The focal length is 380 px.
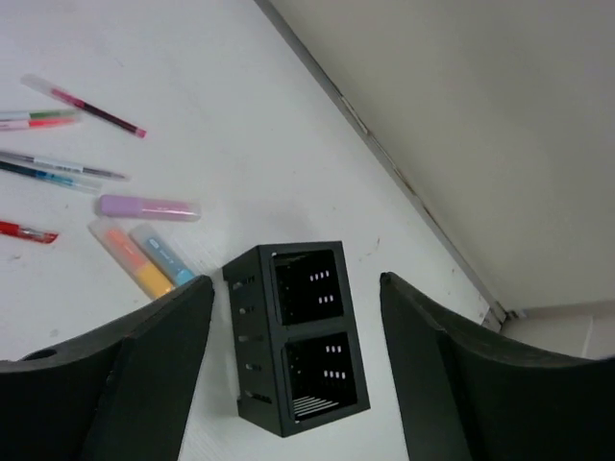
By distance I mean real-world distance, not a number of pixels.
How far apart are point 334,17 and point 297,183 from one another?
0.923ft

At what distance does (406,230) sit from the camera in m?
0.680

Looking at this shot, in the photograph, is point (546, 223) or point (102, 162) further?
point (546, 223)

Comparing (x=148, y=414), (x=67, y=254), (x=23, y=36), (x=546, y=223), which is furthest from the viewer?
(x=546, y=223)

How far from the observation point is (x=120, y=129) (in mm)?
481

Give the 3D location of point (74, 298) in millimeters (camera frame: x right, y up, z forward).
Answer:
(-257, -71, 412)

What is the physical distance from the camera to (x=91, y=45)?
0.490 m

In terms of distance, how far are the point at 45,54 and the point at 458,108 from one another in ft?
1.861

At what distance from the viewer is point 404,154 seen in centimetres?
69.6

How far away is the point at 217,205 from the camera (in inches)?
20.43

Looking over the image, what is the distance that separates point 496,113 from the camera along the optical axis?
553 mm

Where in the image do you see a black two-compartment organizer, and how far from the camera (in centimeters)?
(298,337), 38.8 centimeters

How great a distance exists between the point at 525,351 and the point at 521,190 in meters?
0.612

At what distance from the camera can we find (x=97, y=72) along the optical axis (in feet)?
1.589

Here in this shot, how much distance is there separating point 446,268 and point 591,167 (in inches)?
10.94

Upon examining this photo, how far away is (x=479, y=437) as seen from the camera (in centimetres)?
6.5

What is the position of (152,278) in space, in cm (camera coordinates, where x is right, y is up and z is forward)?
(-18.3, -5.2, 44.1)

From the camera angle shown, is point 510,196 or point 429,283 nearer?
point 510,196
